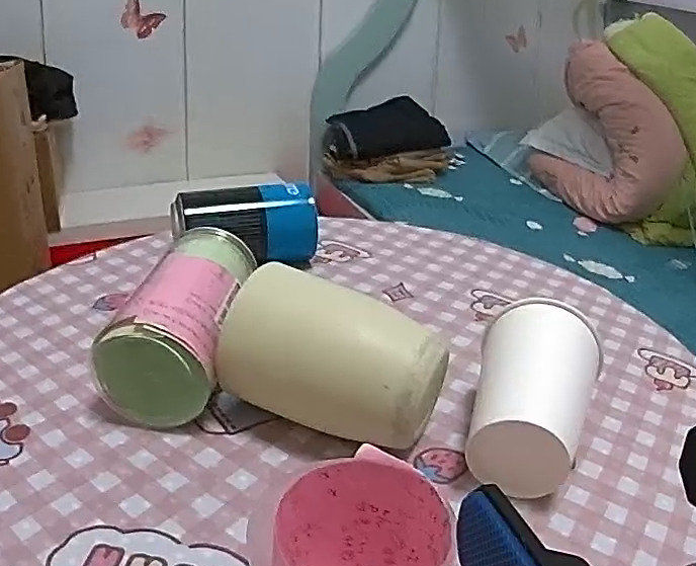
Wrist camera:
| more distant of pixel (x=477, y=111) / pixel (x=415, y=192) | pixel (x=477, y=111) |
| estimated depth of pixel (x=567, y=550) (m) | 0.3 |
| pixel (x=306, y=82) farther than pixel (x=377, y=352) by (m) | 1.5 |
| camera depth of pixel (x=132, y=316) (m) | 0.3 |
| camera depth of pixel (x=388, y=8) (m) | 1.7 |
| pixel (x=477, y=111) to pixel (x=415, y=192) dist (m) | 0.6 |
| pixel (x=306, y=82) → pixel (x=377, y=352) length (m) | 1.6 |
